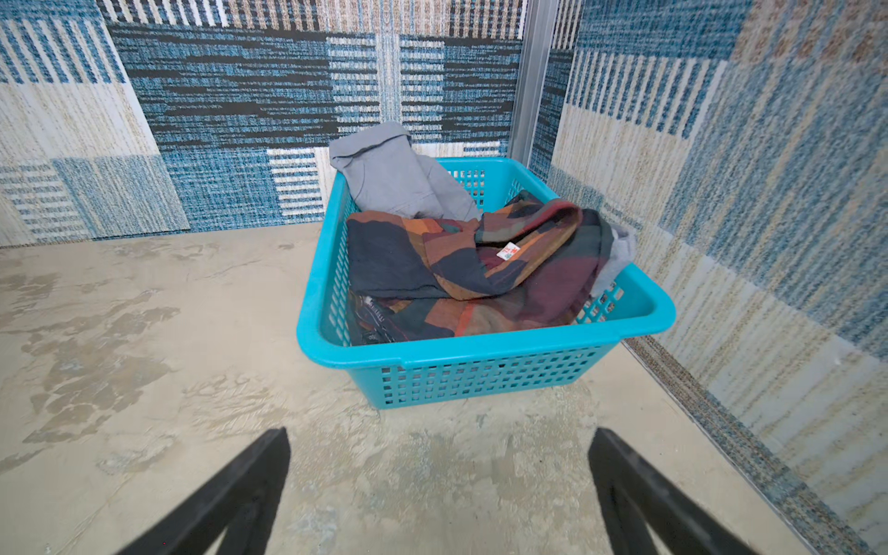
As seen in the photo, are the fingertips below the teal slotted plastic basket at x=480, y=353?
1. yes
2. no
1. yes
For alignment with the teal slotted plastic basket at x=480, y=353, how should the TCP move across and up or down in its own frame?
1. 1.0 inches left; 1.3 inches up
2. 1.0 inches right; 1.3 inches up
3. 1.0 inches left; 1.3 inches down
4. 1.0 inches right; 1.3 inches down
4. 1.0 inches right; 1.3 inches down
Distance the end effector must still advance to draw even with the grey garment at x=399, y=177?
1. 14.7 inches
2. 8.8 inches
1. 14.7 inches
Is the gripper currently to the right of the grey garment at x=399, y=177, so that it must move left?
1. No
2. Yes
2. Yes
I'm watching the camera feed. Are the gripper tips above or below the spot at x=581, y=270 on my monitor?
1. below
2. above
1. below
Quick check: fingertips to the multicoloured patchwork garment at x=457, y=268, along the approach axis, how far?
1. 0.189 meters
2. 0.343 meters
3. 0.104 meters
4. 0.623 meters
1. 0.189 meters
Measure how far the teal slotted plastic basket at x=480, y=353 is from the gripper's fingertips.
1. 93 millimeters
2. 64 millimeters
1. 93 millimeters
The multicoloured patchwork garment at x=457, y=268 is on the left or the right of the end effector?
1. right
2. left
1. right
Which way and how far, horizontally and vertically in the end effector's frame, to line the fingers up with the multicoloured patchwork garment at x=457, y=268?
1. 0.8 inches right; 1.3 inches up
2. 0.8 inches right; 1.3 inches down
2. 0.8 inches right; 1.3 inches down
